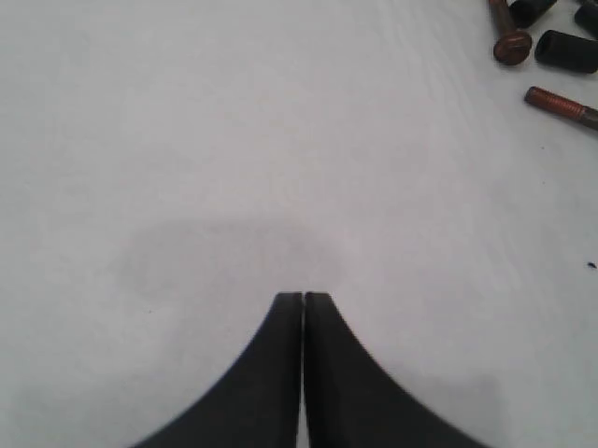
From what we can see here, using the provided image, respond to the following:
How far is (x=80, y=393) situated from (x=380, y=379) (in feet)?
0.527

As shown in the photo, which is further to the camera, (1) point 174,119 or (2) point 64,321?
(1) point 174,119

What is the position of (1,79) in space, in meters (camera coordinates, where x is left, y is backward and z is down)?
(0.194, -0.303, -0.081)

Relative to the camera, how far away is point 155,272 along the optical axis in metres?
0.230

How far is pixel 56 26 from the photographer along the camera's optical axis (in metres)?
0.346

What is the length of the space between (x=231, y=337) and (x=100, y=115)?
0.172 meters

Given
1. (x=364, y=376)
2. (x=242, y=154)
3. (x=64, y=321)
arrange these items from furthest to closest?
(x=242, y=154), (x=64, y=321), (x=364, y=376)

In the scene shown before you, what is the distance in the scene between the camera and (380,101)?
30.5 centimetres

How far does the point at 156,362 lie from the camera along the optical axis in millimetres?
202

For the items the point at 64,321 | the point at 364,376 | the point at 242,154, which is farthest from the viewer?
the point at 242,154

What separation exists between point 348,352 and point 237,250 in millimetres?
163

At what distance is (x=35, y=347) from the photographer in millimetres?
200

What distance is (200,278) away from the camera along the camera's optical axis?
23.1cm

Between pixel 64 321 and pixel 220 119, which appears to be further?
pixel 220 119

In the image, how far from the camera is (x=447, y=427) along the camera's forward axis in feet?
0.209

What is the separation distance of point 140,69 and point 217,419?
0.309m

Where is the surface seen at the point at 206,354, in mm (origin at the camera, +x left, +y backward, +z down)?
(42, -207, 67)

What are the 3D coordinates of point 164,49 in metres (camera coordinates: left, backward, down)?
(0.101, -0.347, -0.115)

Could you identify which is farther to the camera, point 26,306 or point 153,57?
point 153,57

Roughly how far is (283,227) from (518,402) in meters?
0.140

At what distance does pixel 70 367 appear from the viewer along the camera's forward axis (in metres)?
0.197

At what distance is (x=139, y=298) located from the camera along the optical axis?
0.723 feet

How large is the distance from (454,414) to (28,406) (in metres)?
0.177
